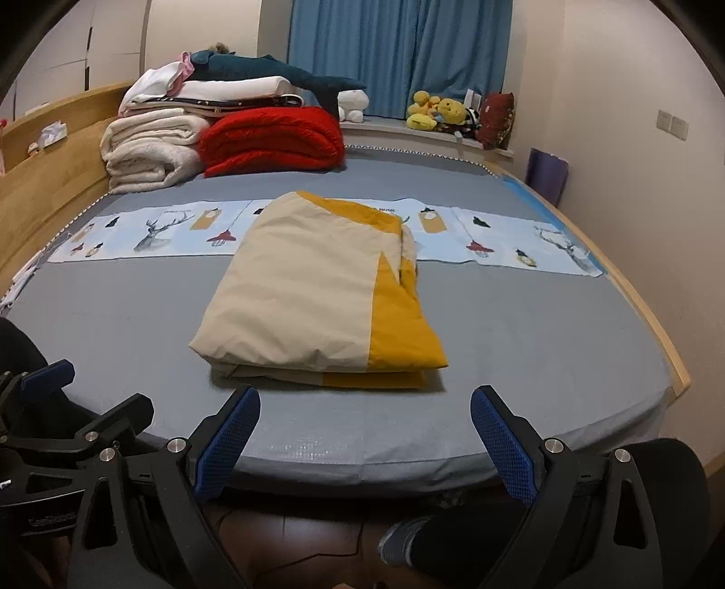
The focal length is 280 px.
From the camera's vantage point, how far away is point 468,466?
0.905 feet

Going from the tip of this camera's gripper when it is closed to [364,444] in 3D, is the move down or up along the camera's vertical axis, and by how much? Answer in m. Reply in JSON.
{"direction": "down", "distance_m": 0.109}

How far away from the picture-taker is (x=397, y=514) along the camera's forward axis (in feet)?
1.644

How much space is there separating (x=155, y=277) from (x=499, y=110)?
1.690 m

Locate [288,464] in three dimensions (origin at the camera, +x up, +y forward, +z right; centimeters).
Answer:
(-16.5, 25.5, -7.9)

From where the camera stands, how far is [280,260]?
37.7cm

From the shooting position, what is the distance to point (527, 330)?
1.416 feet

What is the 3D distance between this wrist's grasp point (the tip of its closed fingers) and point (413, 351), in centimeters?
18.6

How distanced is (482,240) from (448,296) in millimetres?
282

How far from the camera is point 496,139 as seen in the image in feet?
4.027

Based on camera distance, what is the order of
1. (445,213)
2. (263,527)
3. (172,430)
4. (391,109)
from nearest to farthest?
1. (172,430)
2. (263,527)
3. (445,213)
4. (391,109)

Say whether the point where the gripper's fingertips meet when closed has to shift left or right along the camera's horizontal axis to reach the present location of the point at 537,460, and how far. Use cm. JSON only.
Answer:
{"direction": "right", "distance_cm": 5.3}

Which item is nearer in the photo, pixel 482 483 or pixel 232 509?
pixel 482 483

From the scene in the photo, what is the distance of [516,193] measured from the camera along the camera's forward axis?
104.6 cm

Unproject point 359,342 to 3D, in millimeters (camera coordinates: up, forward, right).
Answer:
(-37, 304, -4)

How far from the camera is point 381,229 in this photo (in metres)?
0.477

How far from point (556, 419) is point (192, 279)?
2.121 feet

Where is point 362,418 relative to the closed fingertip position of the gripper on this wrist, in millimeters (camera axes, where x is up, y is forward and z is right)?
(-89, 171, -1)

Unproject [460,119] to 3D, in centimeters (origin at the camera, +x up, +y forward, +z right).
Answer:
(107.0, 125.6, 55.1)

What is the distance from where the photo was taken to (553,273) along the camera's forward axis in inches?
23.14

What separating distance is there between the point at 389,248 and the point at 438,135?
1242mm

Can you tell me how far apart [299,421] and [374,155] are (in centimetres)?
130.1

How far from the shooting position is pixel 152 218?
66.0cm

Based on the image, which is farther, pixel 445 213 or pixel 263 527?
pixel 445 213

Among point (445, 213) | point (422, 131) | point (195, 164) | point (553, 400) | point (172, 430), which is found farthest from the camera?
point (422, 131)

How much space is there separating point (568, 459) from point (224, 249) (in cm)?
62.2
